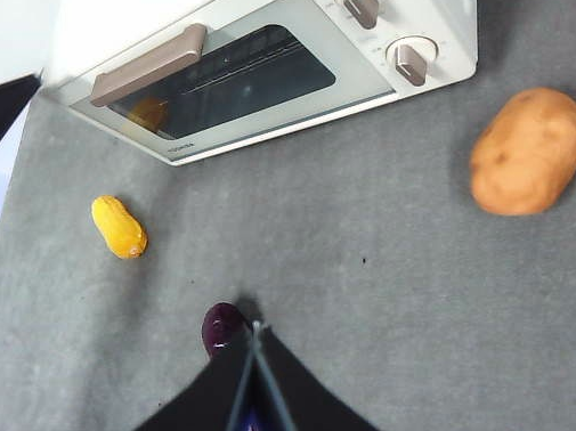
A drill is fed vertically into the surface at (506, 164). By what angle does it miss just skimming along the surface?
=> approx. 83°
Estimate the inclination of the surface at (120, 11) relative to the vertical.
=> approx. 89°
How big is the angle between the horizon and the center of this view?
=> approx. 48°
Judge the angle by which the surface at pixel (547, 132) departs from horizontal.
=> approx. 25°
